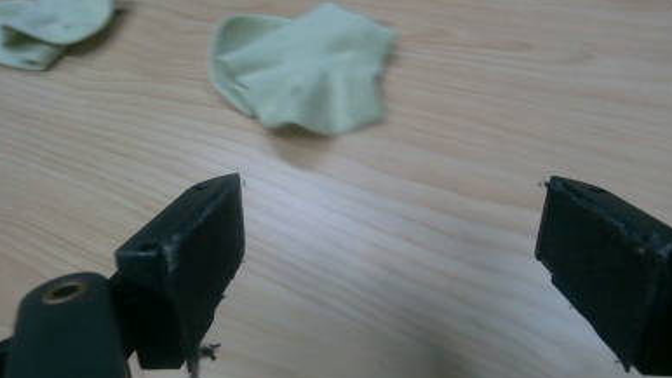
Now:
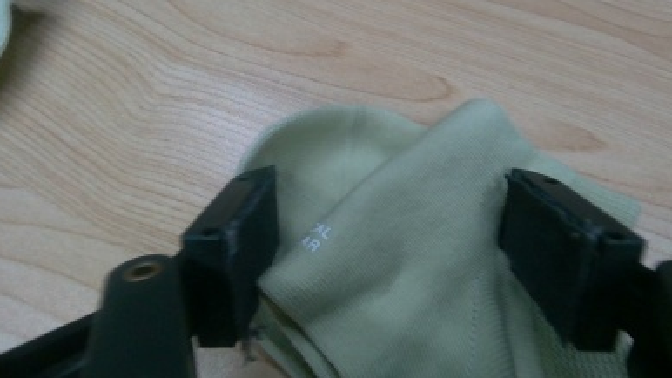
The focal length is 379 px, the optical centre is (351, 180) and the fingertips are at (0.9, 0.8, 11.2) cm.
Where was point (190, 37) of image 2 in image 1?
[196, 9]
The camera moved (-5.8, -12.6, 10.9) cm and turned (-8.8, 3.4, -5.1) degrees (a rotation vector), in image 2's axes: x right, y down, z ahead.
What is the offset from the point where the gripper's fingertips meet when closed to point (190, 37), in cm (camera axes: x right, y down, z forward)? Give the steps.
In image 1: (196, 9)
Lens distortion: small
Without the rotation = (196, 9) rotated by (8.8, -3.4, 5.1) degrees = (174, -89)
Parallax in y = -89 - 37 = -126 px
Pixels from centre = -89 - 180 = -269 px
Depth = (focal length * move down - pixels from centre * move ahead) / parallax = (379 * (-12.6) - (-269) * 10.9) / (-126) = (-4775.4 - (-2932.1)) / (-126) = -1843.3 / (-126) = 14.6 cm
Right of the camera = (x - centre x) * depth / focal length = (190 - 351) * 14.6 / 379 = -6.2 cm
Down from the camera = (y - centre y) * depth / focal length = (37 - 180) * 14.6 / 379 = -5.5 cm
From the fingertips = (right, down, depth) - fingertips = (-6.2, -5.5, 14.6) - (0.9, 0.8, 11.2) = (-7.1, -6.3, 3.4) cm
Is that point where the fingertips would close? no
